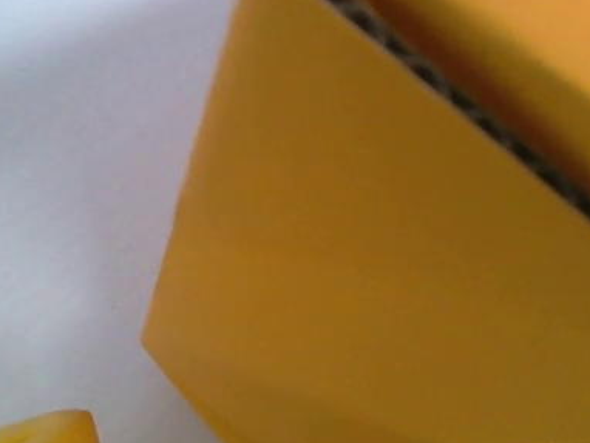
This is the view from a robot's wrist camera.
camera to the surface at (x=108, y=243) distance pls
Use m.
0.141 metres
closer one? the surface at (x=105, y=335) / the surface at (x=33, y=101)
The surface at (x=105, y=335)
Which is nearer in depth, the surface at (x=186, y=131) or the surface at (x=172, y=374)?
The surface at (x=172, y=374)
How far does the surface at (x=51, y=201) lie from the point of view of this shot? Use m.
0.142 metres
